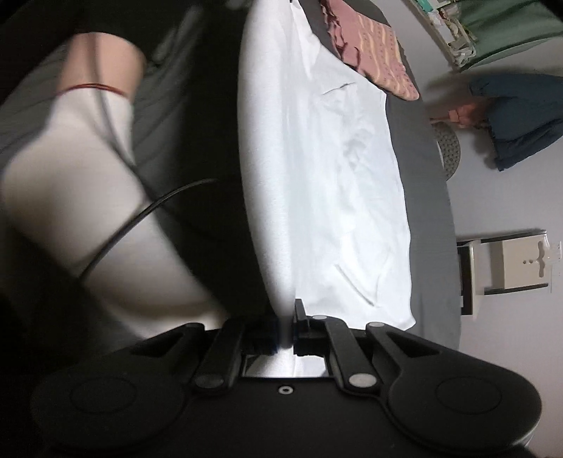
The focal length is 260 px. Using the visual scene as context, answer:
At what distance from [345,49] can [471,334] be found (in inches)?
76.38

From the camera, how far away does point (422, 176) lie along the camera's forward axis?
0.507 m

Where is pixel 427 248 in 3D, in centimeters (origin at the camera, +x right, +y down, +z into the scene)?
(28.6, 0.8, 47.9)

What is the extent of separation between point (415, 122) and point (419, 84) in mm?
1089

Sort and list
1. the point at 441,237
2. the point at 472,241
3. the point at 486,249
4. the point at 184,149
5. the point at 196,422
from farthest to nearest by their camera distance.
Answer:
the point at 486,249 > the point at 472,241 > the point at 441,237 > the point at 184,149 > the point at 196,422

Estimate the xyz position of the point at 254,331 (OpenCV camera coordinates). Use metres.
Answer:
(-0.013, 0.034, 0.099)

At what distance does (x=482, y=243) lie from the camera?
1.354 m

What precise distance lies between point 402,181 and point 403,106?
0.231 metres

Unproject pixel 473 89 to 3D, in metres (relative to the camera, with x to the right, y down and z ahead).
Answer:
(0.939, -0.777, 0.889)

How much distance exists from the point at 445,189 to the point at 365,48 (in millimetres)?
431

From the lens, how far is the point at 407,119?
0.508m

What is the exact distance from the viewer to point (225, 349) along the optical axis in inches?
2.87

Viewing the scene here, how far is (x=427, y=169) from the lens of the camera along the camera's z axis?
0.537 m

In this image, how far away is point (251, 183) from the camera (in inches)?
4.23

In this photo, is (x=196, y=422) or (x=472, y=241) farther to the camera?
(x=472, y=241)

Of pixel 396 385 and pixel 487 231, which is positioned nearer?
pixel 396 385

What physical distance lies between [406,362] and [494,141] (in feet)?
5.734

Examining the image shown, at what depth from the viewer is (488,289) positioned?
135.0cm

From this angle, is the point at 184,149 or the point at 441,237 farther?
the point at 441,237

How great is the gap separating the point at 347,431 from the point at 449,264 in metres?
0.675

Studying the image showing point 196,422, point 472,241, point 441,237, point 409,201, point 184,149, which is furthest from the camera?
point 472,241

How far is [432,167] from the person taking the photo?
1.857 ft

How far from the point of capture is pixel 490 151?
4.120ft
